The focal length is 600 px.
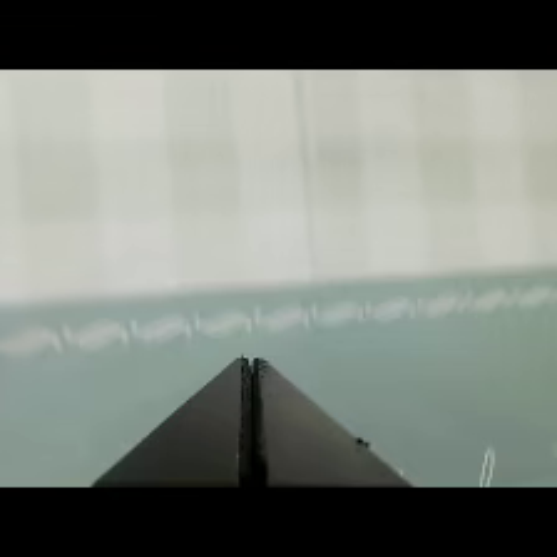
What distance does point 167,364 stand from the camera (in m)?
0.33

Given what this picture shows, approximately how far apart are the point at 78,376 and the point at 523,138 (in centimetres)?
32.3

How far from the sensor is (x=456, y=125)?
389 millimetres

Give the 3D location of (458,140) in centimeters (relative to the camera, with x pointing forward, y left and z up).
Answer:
(38.9, -13.0, 9.6)

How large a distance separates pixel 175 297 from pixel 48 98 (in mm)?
127

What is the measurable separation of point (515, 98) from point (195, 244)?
24.3 cm

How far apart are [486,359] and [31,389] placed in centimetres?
27.4

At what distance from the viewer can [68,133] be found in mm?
323

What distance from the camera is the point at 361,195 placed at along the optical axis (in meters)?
0.37

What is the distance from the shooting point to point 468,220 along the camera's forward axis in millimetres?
387

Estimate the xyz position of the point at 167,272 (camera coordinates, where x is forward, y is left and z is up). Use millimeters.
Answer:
(334, 51, 9)

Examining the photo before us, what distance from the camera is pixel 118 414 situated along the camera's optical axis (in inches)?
12.69

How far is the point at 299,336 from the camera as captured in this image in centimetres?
35.2

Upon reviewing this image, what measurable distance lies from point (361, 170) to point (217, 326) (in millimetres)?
132

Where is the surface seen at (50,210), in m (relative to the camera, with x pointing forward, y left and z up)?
(0.318, 0.111, 0.042)

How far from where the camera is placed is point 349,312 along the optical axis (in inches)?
14.21

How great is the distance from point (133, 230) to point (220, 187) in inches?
2.18

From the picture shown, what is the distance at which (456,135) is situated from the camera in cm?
38.9
